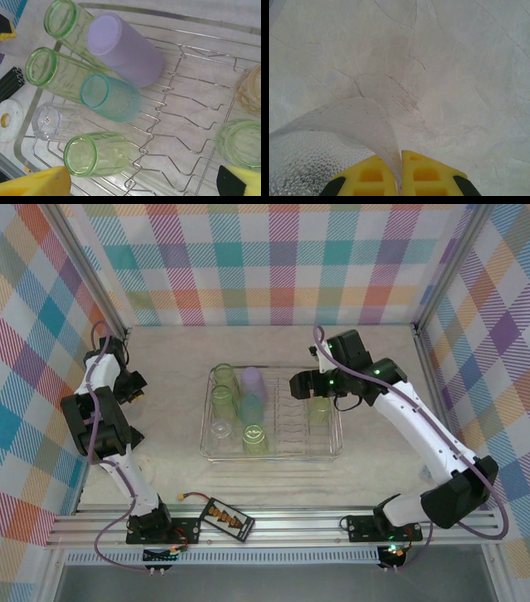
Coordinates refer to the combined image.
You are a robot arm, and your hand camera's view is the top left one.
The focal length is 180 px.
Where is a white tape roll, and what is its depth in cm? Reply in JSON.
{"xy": [9, 120], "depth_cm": 50.8}
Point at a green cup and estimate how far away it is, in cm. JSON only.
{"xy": [249, 144], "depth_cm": 20.5}
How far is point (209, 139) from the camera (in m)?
0.31
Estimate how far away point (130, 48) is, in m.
0.24
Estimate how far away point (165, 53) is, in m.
0.37
